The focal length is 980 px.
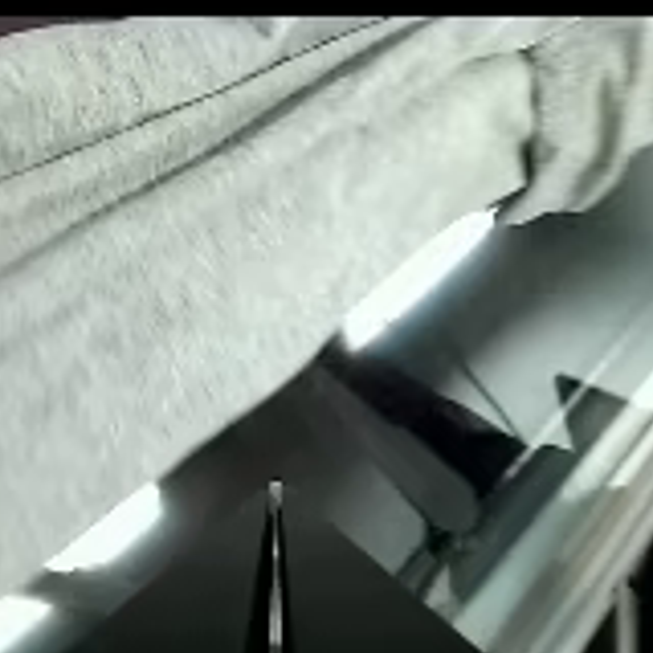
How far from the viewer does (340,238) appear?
13.55 inches

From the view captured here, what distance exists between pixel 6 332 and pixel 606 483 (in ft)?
1.536

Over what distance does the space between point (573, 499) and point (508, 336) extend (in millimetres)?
170

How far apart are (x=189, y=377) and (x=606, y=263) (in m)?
0.306

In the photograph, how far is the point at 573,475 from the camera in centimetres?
57.9

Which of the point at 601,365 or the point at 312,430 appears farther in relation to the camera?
the point at 601,365

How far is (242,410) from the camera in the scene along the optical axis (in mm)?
324

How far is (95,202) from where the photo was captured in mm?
259

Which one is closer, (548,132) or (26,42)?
(26,42)

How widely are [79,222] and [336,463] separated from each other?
6.38 inches

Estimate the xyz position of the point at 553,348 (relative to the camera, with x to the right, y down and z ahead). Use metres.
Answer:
(0.115, 0.012, 0.508)

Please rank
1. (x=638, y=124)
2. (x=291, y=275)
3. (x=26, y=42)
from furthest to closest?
1. (x=638, y=124)
2. (x=291, y=275)
3. (x=26, y=42)

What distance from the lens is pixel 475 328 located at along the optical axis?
17.21 inches

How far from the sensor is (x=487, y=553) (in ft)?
1.685

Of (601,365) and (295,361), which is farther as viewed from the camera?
(601,365)

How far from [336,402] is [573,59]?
0.611ft

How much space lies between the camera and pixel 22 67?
22.7cm

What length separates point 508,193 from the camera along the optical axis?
1.402ft

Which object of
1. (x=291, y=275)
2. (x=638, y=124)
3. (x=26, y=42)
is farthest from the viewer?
(x=638, y=124)

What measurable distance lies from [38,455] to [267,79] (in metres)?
0.129

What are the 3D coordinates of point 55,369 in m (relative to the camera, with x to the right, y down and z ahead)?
(-0.072, 0.011, 0.258)

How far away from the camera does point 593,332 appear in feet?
1.784

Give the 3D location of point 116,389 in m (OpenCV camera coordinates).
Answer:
(-0.060, 0.018, 0.277)
